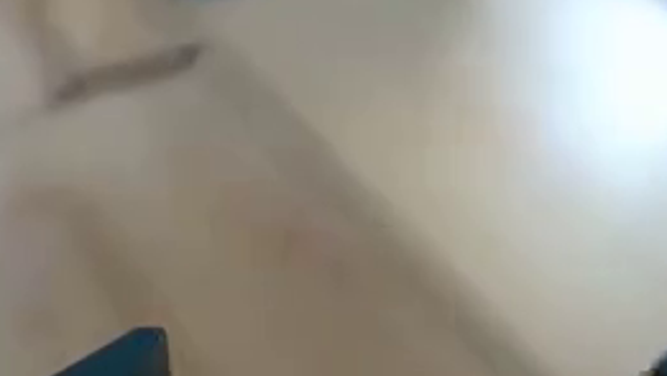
Now find how far the spot at pixel [54, 101] is from the spot at pixel [405, 326]. [cm] 25.6 centimetres
Roughly how far is the spot at pixel [313, 93] from the spot at pixel [484, 34] in the actual scene, in cm? 14.8 centimetres
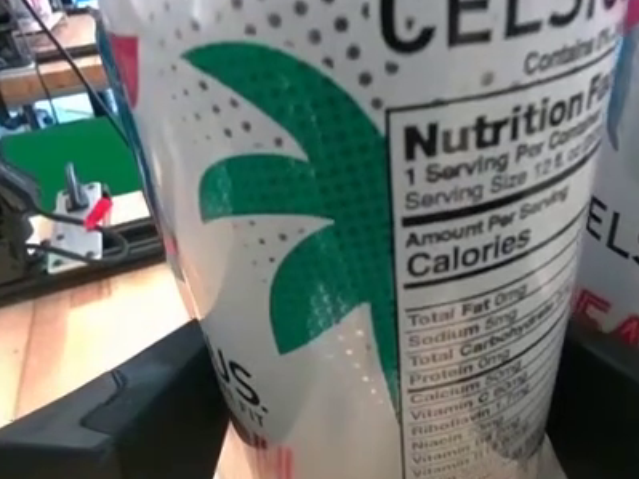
Now find how far the spot at pixel [53, 72] is from the spot at pixel [108, 164]. [cm] 25.0 centimetres
Roughly how far is the spot at pixel [511, 252] from the spot at pixel [197, 253] in the actual scene, in cm? 3.9 centimetres
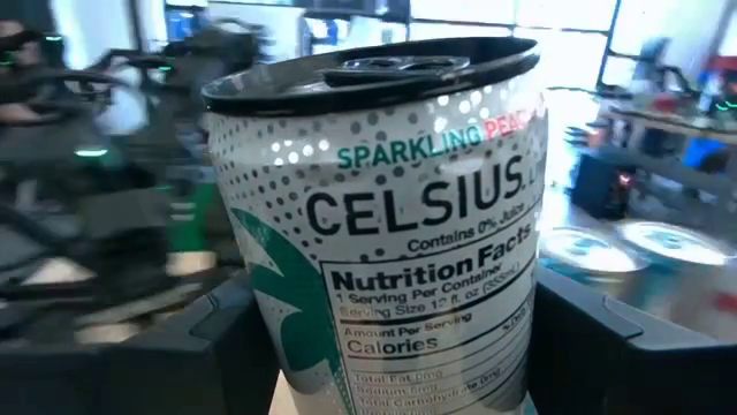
Now find how far the spot at pixel [677, 66] is from the spot at pixel [367, 370]. [cm] 434.7 centimetres
Roughly how far is the spot at pixel [23, 321] from the spot at pixel [620, 72] in the actual scene, in cm? 440.3 centimetres
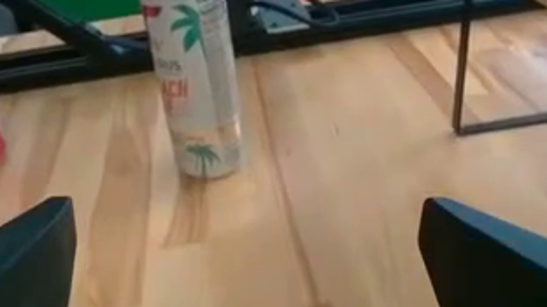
Now find how far the spot at pixel [277, 228] is from the spot at pixel [235, 288]. [cm] 5.6 centimetres
Roughly how far is the spot at pixel [162, 30] from the spot at pixel [44, 230] in the actual scene, in cm? 29.6 centimetres
